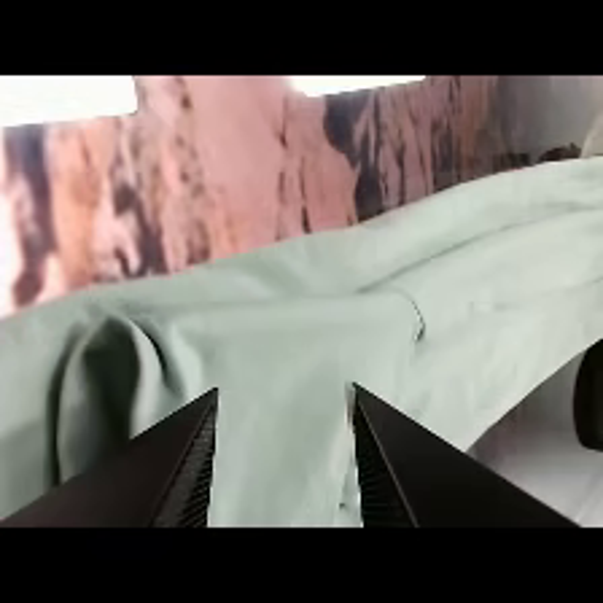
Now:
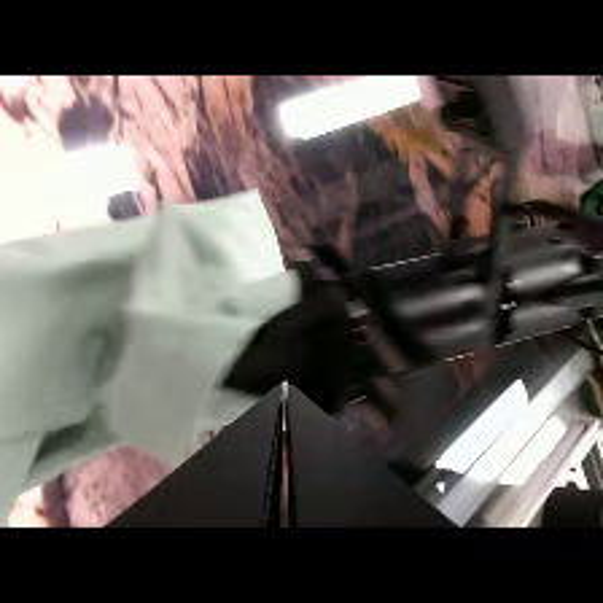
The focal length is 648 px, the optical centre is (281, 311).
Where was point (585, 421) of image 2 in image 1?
out of view
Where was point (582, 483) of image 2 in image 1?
out of view
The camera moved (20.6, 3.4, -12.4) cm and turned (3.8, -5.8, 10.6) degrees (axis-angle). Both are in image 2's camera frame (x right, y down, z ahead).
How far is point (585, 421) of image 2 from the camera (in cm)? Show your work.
Match in image 1: out of view, so can't triangulate
Depth by eye ≈ 91.9 cm
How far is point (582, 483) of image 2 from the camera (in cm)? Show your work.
Match in image 1: out of view, so can't triangulate
Depth by eye ≈ 87.5 cm
